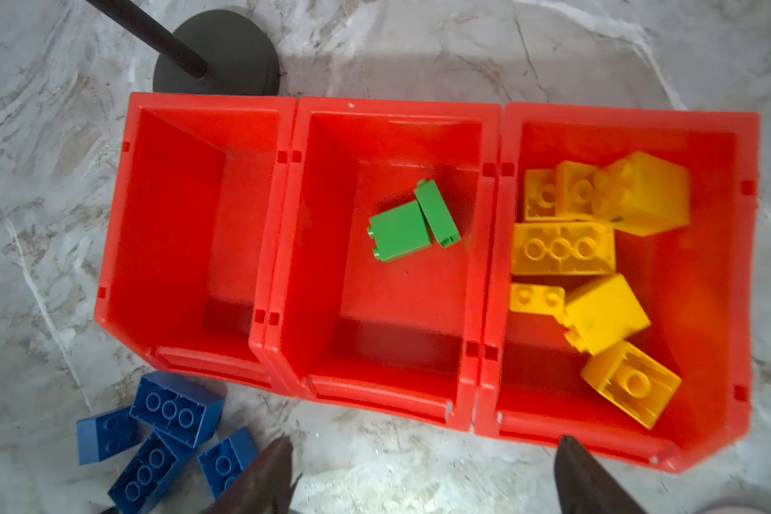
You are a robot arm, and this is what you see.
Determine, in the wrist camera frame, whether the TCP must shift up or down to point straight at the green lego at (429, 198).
up

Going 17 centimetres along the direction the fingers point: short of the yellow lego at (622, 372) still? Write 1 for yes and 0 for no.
0

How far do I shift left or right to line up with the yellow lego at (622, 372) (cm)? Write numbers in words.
eleven centimetres to the right

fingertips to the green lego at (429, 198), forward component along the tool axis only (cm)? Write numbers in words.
sixteen centimetres

